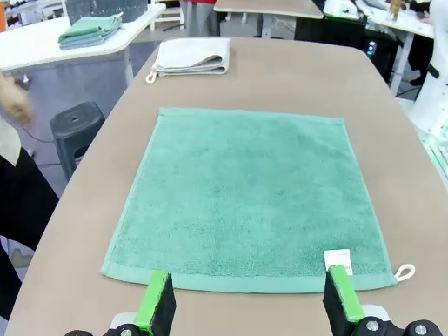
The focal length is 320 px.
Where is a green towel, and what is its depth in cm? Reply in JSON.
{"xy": [241, 198], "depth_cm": 41.7}
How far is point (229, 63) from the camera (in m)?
0.681
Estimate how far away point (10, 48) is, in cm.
93.0
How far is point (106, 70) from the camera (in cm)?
273.2
